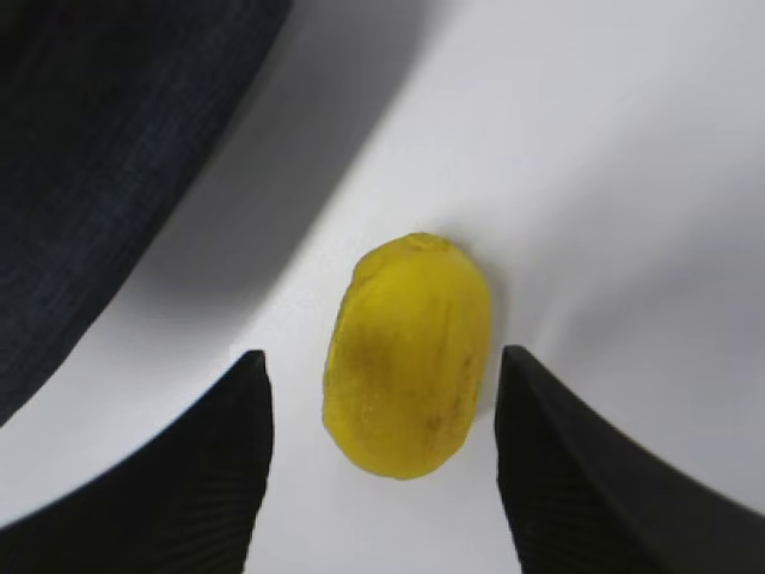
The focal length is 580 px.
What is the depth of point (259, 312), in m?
0.210
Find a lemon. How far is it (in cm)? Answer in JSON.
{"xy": [407, 352], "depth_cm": 15.2}
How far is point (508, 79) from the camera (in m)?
0.189
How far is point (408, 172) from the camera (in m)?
0.197
